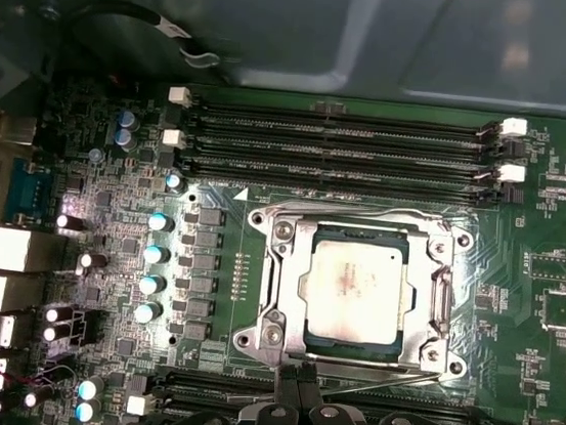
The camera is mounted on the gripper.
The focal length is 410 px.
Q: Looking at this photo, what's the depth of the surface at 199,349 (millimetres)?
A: 182 mm.
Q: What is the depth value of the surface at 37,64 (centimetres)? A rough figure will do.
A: That's 15 cm.
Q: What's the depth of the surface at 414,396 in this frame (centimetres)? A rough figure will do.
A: I'd estimate 18 cm.
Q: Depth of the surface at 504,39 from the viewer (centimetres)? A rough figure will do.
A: Depth: 14 cm.
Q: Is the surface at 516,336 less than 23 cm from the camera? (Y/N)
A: Y
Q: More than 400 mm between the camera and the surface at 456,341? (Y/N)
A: N
